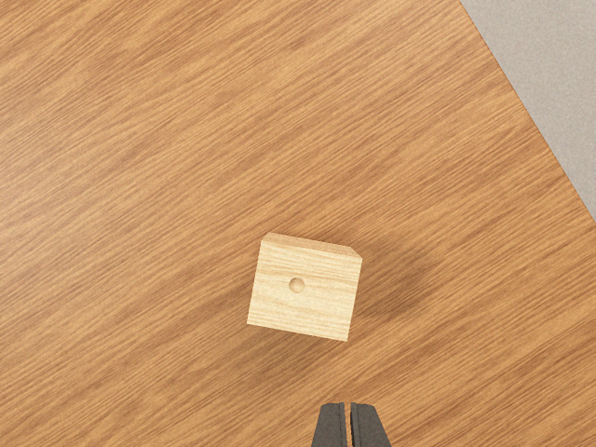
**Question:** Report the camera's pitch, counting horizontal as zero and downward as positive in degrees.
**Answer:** 87°

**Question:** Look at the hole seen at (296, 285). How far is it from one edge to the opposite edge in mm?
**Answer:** 10 millimetres

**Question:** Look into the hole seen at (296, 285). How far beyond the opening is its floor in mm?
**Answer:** 4 millimetres

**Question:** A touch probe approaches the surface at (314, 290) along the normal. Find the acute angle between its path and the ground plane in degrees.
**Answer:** 90°

